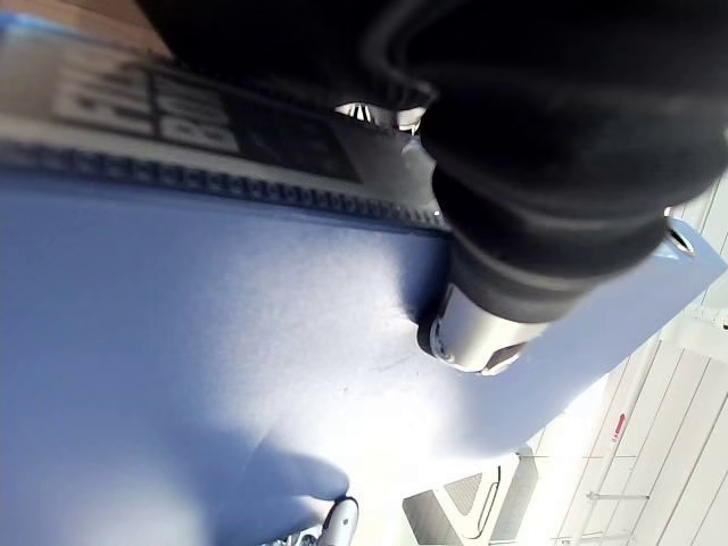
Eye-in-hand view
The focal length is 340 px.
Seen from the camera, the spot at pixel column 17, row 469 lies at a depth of 8 centimeters.
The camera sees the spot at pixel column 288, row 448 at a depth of 13 centimeters.
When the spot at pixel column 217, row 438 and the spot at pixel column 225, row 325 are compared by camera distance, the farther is the spot at pixel column 217, row 438.
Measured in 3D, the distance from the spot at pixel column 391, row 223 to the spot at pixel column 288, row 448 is 10 centimeters.
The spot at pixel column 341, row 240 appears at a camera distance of 7 centimeters.
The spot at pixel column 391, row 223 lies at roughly 8 centimeters from the camera.
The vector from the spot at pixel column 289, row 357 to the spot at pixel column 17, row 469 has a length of 7 centimeters.
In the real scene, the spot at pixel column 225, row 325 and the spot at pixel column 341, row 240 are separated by 3 centimeters, point to point.
